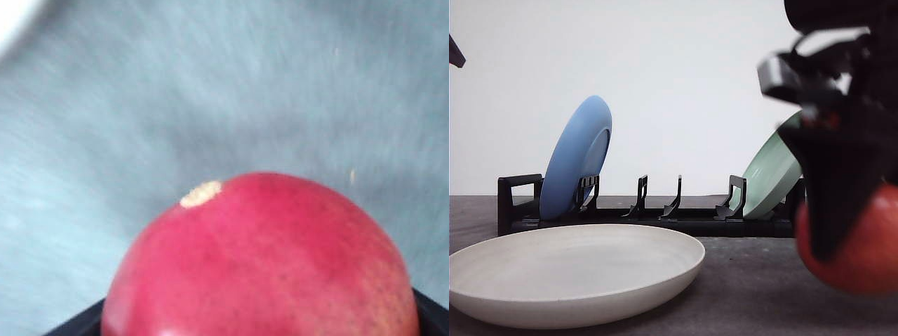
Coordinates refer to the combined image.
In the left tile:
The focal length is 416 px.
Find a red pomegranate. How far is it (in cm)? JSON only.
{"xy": [264, 304], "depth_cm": 7.4}
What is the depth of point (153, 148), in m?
0.151
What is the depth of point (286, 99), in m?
0.144
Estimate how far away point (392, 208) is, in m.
0.148
